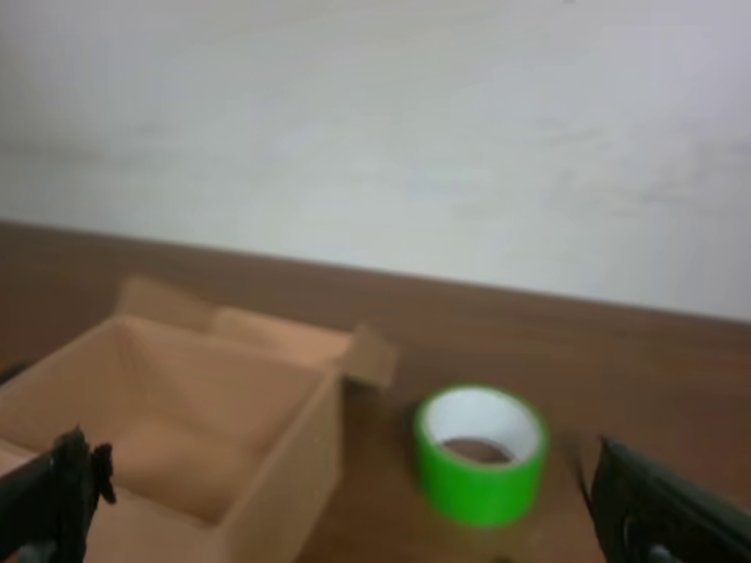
**Question:** Estimate the straight-line distance from the gripper tips to the green tape roll.
**Answer:** 10.6 inches.

